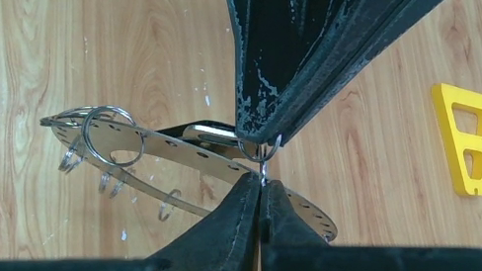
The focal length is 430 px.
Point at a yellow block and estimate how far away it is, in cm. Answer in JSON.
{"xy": [464, 143], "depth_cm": 48.2}
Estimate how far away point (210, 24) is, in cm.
37.4
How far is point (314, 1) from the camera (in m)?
0.099
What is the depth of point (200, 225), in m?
0.099
